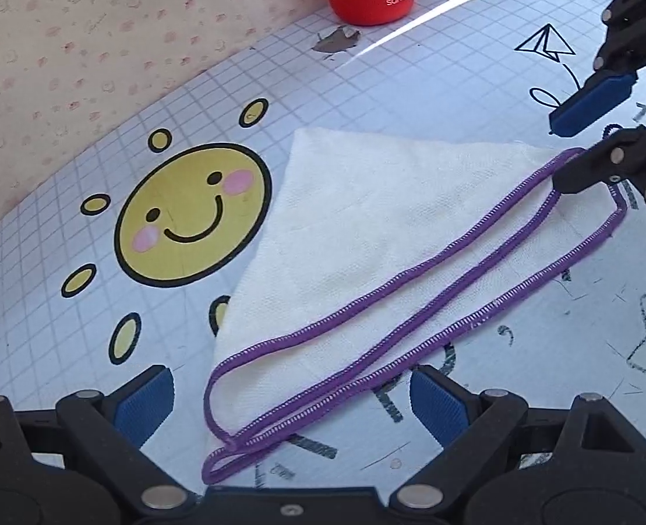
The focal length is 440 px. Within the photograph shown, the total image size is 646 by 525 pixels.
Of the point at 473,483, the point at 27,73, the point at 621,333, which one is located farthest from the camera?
the point at 27,73

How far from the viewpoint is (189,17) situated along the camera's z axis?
0.32m

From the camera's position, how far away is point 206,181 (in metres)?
0.28

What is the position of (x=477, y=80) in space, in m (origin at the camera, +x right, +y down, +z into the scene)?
(0.112, -0.129, 0.277)

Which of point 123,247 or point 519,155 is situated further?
point 123,247

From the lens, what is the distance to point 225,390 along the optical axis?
20.3 centimetres

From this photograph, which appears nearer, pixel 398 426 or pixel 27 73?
pixel 398 426

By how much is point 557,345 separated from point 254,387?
146mm

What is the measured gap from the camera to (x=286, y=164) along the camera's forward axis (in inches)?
10.76

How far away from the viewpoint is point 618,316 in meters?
0.18

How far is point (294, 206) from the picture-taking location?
24.6 centimetres

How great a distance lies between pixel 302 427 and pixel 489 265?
4.66 inches

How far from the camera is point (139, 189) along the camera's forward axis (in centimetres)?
29.8

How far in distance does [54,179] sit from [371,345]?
32.4cm

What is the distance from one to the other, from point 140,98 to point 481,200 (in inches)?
11.99

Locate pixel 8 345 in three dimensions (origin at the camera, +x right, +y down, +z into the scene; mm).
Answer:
(-229, 60, 252)

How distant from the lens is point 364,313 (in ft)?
0.68

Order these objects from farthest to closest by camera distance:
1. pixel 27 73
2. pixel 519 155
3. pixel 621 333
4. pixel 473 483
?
pixel 27 73, pixel 519 155, pixel 621 333, pixel 473 483

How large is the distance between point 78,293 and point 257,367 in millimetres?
146

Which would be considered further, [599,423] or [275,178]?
[275,178]

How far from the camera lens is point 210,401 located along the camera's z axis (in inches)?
7.90

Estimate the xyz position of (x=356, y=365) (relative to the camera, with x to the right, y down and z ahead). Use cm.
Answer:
(1.5, 4.6, 19.2)

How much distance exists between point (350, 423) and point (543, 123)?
21.6cm
